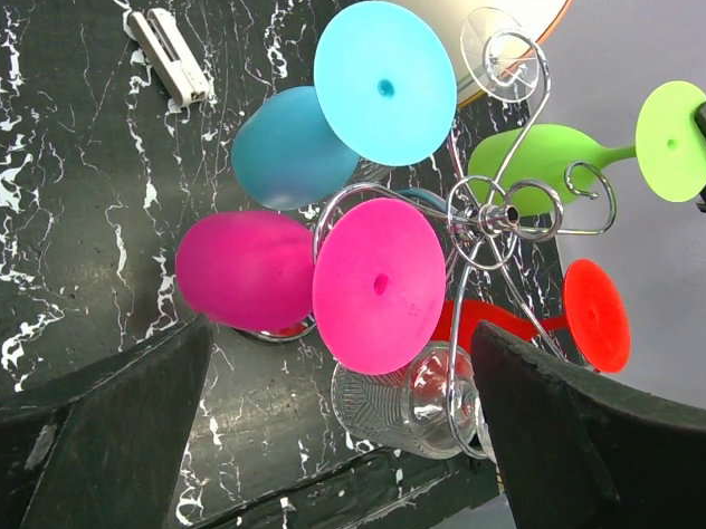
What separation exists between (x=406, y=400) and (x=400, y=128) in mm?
143

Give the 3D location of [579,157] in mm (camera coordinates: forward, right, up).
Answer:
(329, 169, 80)

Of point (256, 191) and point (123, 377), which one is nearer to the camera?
point (123, 377)

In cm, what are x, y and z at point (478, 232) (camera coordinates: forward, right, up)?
(25.7, 7.3, 1.9)

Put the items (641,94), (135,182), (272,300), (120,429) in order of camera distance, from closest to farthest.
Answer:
(120,429)
(272,300)
(135,182)
(641,94)

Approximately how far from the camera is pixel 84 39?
1.464ft

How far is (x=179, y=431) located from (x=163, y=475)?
1.3 cm

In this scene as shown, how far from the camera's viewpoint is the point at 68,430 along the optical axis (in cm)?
7.2

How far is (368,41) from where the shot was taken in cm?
19.7

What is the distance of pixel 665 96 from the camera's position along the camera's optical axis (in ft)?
0.893

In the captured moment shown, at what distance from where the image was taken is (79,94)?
0.436 m

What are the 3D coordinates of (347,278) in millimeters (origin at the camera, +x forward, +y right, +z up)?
(177, -2, -6)

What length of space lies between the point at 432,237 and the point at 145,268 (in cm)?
35.1

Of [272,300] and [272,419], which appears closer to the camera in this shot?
[272,300]

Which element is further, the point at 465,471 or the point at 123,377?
the point at 465,471

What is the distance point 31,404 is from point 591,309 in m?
0.300

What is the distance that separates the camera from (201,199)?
49.0 centimetres

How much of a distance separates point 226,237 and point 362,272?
10.6 cm

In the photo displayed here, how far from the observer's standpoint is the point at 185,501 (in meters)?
0.435

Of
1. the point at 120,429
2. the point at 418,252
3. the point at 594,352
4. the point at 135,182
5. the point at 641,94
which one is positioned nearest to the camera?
the point at 120,429

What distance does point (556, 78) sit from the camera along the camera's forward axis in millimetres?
873

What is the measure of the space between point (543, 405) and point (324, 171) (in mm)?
211

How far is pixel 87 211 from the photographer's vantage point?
42.5cm
